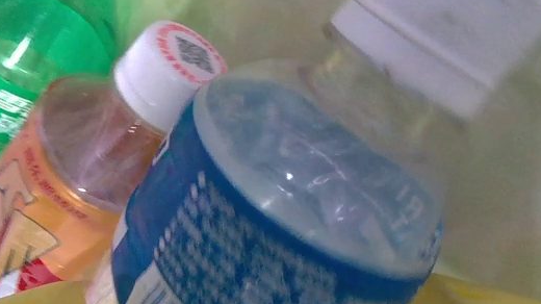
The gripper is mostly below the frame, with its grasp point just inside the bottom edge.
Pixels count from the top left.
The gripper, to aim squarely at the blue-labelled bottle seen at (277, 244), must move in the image up.
